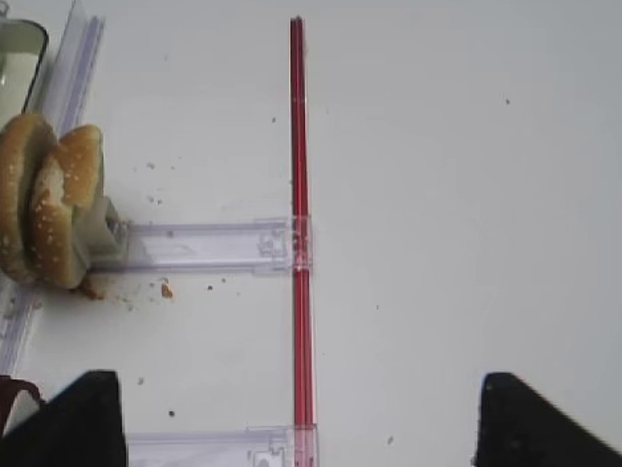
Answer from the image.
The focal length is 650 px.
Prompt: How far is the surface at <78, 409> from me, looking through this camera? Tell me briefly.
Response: The surface at <78, 409> lies at roughly 9.9 cm from the camera.

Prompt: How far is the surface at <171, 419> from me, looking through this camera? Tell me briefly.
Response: The surface at <171, 419> lies at roughly 34.0 cm from the camera.

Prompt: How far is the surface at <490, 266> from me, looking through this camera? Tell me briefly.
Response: The surface at <490, 266> lies at roughly 39.7 cm from the camera.

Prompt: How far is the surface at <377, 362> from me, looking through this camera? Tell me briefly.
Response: The surface at <377, 362> lies at roughly 35.9 cm from the camera.

